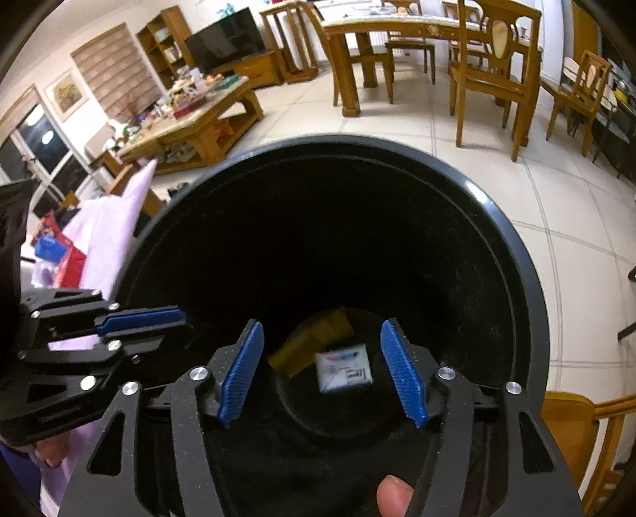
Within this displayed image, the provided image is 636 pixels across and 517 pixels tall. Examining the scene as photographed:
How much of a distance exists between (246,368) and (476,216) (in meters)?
0.16

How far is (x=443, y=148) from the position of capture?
1.22 meters

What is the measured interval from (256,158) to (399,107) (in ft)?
6.27

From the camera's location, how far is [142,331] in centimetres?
10.3

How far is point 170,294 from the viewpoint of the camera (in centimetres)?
17.7

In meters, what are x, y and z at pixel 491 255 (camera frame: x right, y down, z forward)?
(0.114, -0.008, 0.135)

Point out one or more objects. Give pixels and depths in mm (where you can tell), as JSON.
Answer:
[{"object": "blurred white printed packet", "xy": [344, 366]}, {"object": "cluttered coffee table", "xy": [190, 115], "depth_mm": 1311}]

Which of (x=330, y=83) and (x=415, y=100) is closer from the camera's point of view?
(x=415, y=100)

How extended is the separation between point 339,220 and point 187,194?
0.14m

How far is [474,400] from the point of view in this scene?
0.06 meters

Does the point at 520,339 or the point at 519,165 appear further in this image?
the point at 519,165

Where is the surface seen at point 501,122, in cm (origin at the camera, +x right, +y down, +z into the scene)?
(143.0, -114.2, 128.9)

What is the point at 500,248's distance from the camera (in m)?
0.12

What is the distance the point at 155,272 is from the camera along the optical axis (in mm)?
167

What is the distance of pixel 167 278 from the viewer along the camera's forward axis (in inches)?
6.91

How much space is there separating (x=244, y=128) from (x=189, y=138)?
515 millimetres

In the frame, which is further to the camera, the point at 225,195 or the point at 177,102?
the point at 177,102

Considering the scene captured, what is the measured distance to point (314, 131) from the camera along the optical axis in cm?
156.3
